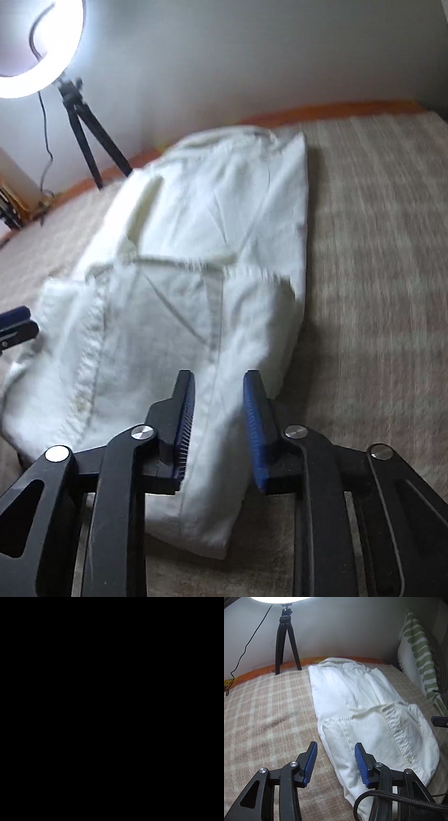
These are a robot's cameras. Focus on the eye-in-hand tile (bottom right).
The distance between the lens and the beige plaid blanket seen at (252, 721) is 16cm.
The distance between the lens and the black tripod seen at (280, 637) is 21cm.
The distance between the lens and the surface at (342, 680) is 26cm.
The distance between the lens and the surface at (306, 644) is 33cm.
The distance between the lens and the surface at (406, 763) is 13cm.
The distance between the lens and the surface at (334, 710) is 19cm.
